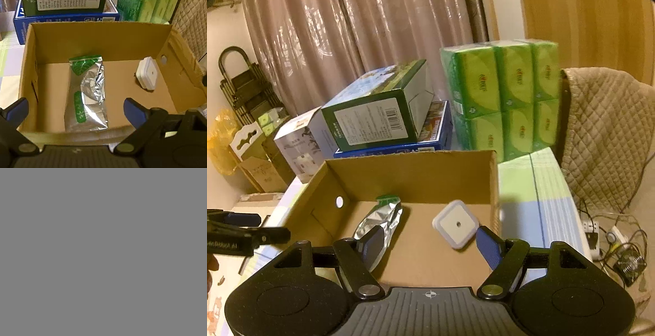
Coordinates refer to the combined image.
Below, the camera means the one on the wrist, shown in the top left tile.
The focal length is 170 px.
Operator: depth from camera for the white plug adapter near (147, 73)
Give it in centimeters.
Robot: Approximately 37.4 cm.
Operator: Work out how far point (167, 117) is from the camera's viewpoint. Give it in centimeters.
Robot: 9.4 cm from the camera.
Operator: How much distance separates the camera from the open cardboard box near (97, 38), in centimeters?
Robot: The open cardboard box near (97, 38) sits about 35.8 cm away.
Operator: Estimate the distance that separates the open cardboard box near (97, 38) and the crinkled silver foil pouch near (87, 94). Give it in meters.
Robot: It comes to 0.125 m.
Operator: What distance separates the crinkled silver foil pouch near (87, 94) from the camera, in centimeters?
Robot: Close to 32.7 cm.
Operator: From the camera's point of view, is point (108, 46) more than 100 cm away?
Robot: no
